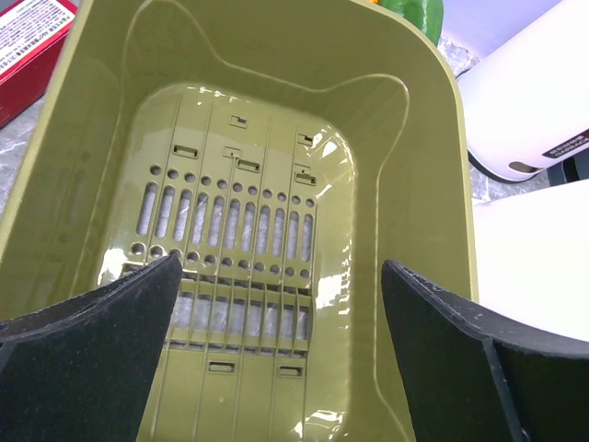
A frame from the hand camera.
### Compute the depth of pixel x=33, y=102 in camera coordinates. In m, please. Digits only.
0.333

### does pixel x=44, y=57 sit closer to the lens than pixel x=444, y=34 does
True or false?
True

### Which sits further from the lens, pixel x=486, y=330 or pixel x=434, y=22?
pixel x=434, y=22

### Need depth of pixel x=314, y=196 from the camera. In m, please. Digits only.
0.390

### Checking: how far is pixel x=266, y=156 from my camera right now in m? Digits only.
0.382

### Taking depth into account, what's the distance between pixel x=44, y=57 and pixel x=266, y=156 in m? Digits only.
0.216

